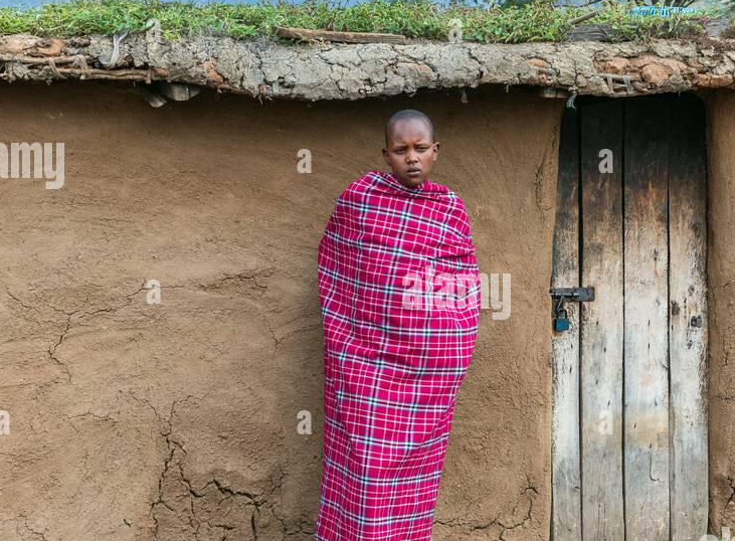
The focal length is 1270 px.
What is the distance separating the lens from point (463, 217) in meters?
5.09

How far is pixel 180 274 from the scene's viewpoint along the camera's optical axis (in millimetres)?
5269

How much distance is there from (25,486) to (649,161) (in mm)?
3119

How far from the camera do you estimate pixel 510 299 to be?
5.52 meters

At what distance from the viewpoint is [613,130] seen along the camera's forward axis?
586 cm

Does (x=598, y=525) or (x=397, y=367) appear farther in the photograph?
(x=598, y=525)

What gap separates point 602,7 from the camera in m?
6.33

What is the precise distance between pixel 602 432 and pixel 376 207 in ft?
5.76

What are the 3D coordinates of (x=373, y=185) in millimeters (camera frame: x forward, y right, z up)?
(4985, 25, 330)

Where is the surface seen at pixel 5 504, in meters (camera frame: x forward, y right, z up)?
(5.15, -1.45, -0.94)

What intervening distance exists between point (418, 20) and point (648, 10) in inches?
44.0

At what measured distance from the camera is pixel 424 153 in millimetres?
4888

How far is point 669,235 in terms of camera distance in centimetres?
596

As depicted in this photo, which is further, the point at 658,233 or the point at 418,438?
the point at 658,233

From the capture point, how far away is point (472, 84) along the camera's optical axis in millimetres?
5153

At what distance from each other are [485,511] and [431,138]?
5.70ft

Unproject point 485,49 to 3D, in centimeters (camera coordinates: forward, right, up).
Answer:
(518, 48, 89)

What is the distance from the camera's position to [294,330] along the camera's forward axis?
5385 millimetres

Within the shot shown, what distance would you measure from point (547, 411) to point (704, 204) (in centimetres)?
131

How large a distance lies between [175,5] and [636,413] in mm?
2839
